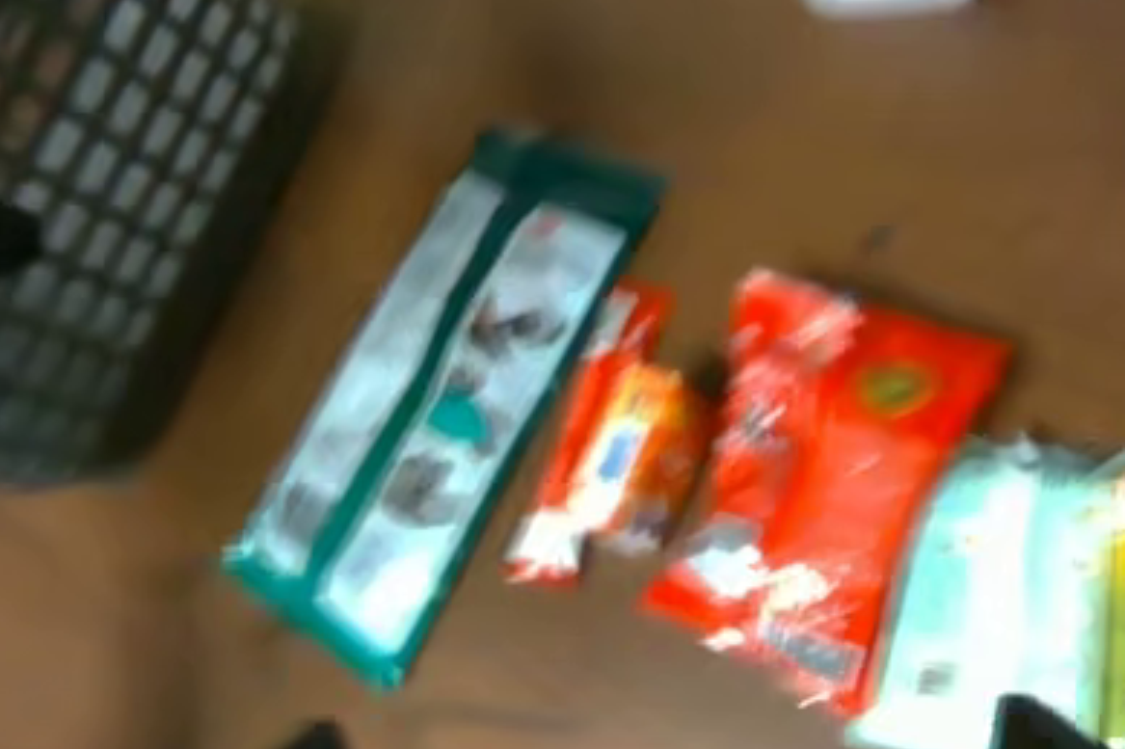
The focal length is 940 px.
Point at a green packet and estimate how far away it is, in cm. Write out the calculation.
Location: (354, 545)
Endpoints: (307, 628), (569, 145)
Size in the image = √((569 − 307)² + (628 − 145)²) = 549 px
Actual size ≈ 29.8 cm
Depth = focal length × actual size ÷ size in the image = 940 × 29.8 ÷ 549 = 51.0 cm
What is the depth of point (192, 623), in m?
0.549
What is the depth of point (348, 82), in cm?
62.1
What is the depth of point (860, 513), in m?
0.366
